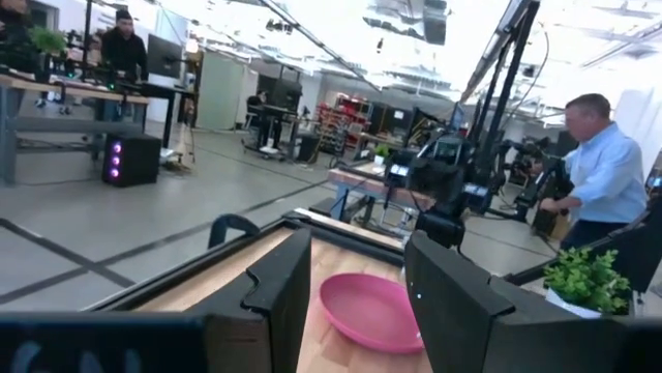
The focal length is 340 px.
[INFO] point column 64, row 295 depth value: 72 in.
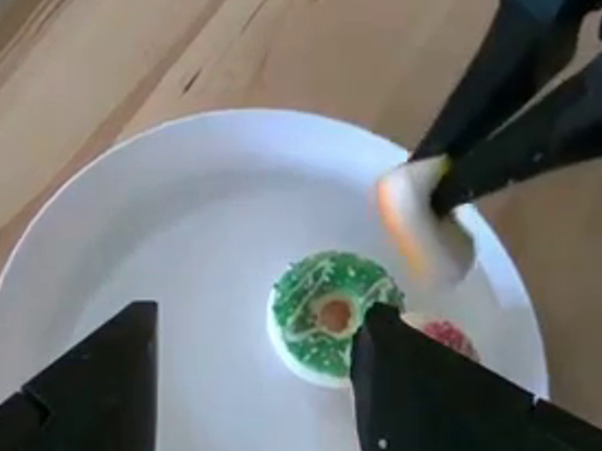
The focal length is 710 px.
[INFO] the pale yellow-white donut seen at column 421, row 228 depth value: 8 in.
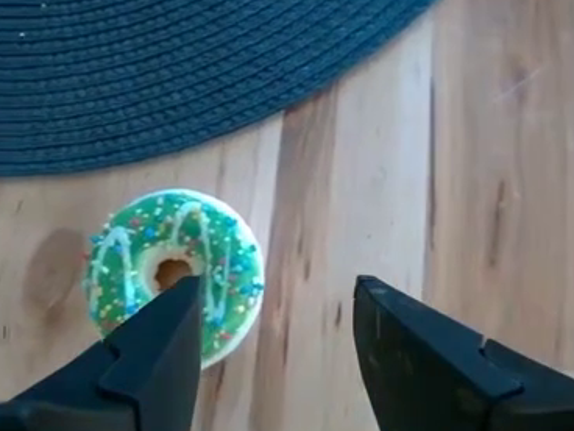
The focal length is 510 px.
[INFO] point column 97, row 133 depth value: 6 in.
